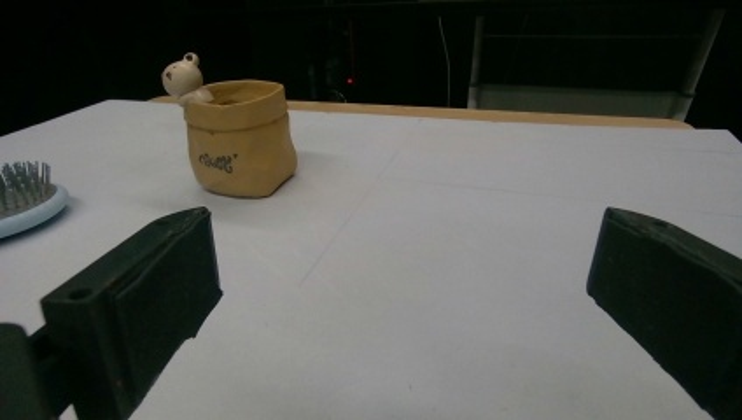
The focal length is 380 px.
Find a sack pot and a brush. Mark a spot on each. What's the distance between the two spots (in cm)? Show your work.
Sack pot: pixel (238, 142), depth ≈ 27.6 cm
Brush: pixel (25, 200), depth ≈ 28.1 cm
Gap across the image ≈ 16.6 cm
Depth gap = 28.1 − 27.6 = 0.5 cm
Distance = √(gap across the image² + depth gap²) = √(16.6² + 0.5²) = 16.6 cm
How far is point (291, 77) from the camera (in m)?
1.589
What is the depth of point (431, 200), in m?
0.285
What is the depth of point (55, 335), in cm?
5.5
